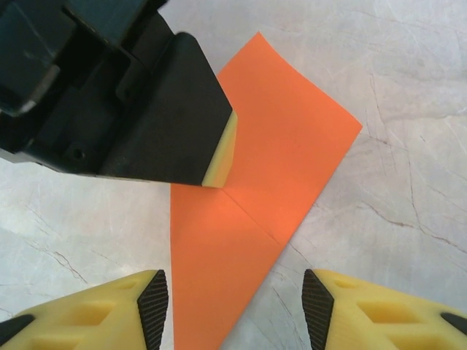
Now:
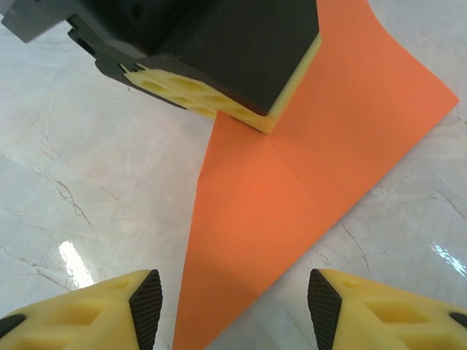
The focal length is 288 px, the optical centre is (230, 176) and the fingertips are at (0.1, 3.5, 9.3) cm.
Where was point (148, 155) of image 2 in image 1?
[126, 216]
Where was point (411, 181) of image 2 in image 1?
[341, 197]
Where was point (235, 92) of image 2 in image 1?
[167, 180]
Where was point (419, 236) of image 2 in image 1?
[352, 242]
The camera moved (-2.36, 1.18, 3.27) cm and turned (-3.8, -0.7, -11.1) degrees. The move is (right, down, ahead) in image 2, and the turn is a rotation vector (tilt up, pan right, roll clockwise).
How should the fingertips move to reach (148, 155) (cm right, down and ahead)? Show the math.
Match in image 1: (126, 216)
Lens distortion: small
With the camera's turn undone = (126, 216) rotated by (3.8, 0.7, 11.1) degrees = (127, 176)
Disparity in x = 127 - 148 = -21 px
Pixels from centre = 127 - 230 = -103 px
Depth = (focal length × move right - pixels from centre × move ahead) / disparity = (288 × (-2.36) - (-103) × 3.27) / (-21) = (-679.68 - (-336.81)) / (-21) = -342.87 / (-21) = 16.3 cm
Right of the camera = (x - centre x) × depth / focal length = (148 - 230) × 16.3 / 288 = -4.6 cm
Down from the camera = (y - centre y) × depth / focal length = (155 - 176) × 16.3 / 288 = -1.2 cm
From the fingertips = (right, down, depth) - fingertips = (-4.6, -1.2, 16.3) - (0.1, 3.5, 9.3) = (-4.7, -4.7, 7.0) cm
Would closing now pinch that exact spot? no
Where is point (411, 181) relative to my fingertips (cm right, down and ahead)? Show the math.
Match in image 1: (341, 197)
Lens distortion: small
With the camera's turn undone = (341, 197) rotated by (3.8, 0.7, 11.1) degrees = (340, 199)
Disparity in x = 340 - 411 = -71 px
Pixels from centre = 340 - 230 = 110 px
Depth = (focal length × move right - pixels from centre × move ahead) / disparity = (288 × (-2.36) - 110 × 3.27) / (-71) = (-679.68 - 359.7) / (-71) = -1039.38 / (-71) = 14.6 cm
Right of the camera = (x - centre x) × depth / focal length = (411 - 230) × 14.6 / 288 = 9.2 cm
Down from the camera = (y - centre y) × depth / focal length = (181 - 176) × 14.6 / 288 = 0.3 cm
From the fingertips = (right, down, depth) - fingertips = (9.2, 0.3, 14.6) - (0.1, 3.5, 9.3) = (9.1, -3.2, 5.3) cm
Would closing now pinch that exact spot? no
